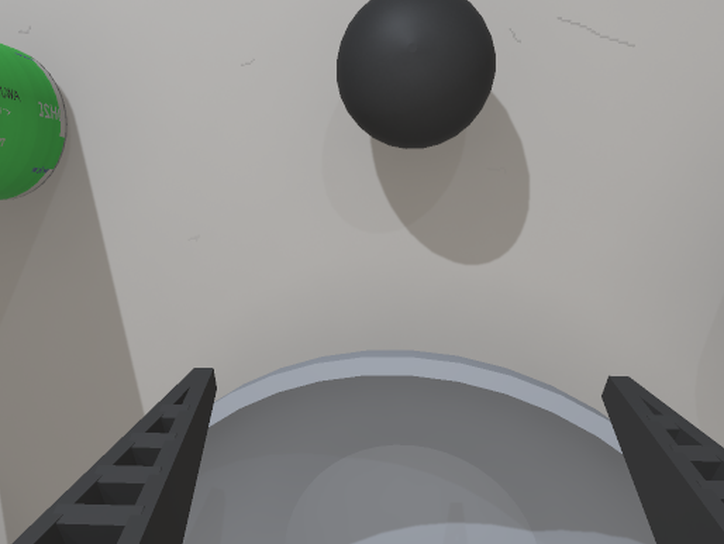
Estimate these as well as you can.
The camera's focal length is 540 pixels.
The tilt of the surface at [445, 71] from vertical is 65°.
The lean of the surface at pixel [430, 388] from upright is 43°.
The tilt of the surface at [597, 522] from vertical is 52°.
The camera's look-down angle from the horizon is 80°.
